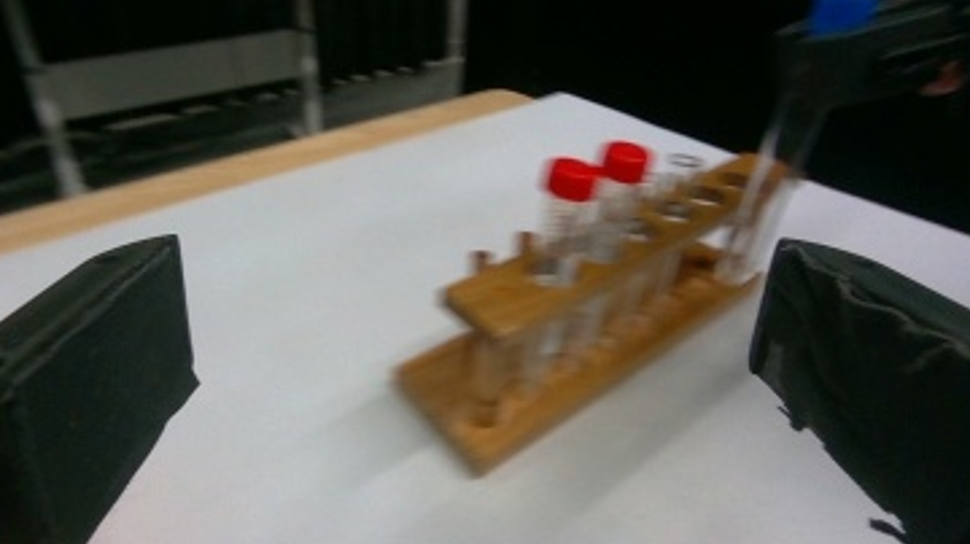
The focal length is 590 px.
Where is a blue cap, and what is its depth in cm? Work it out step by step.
Pixel: (842, 6)
Edge pixels: (812, 13), (874, 13)
Apparent span = 874 - 812 = 62 px
True span ≈ 2.0 cm
Depth = focal length × true span / apparent span = 590 × 2.0 / 62 = 19.0 cm
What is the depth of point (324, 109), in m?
2.322
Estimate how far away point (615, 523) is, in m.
0.243
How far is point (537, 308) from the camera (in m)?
0.227
